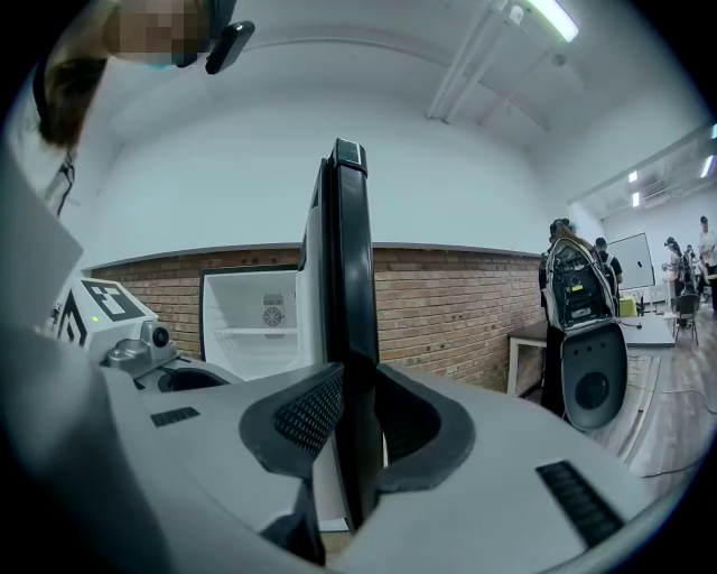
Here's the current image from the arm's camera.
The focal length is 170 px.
Prompt: Which of these is closer to the viewer: the point at <290, 238> or the point at <466, 352>?
Options: the point at <290, 238> | the point at <466, 352>
Response: the point at <290, 238>

Prompt: camera to the point at <238, 250> distance pls
Options: 0.436m | 4.020m | 1.917m | 0.915m
Response: 0.915m

Prompt: How far away from the viewer does the point at <224, 220> sit?
Options: 0.531m | 0.802m | 1.212m
Response: 0.802m

Prompt: Quick one: depth of the point at <223, 251>?
Options: 0.635m | 0.902m | 1.281m
Response: 0.902m

Prompt: i need the depth for the point at <376, 140>
Options: 1.026m | 0.627m
Response: 1.026m

Prompt: how far is the point at <290, 238> from the point at <223, 251> in real life
Options: 0.501m | 0.957m
Response: 0.501m

Prompt: From where this photo was taken, how far away is the point at <485, 147>?
Options: 0.705m | 1.252m
Response: 1.252m

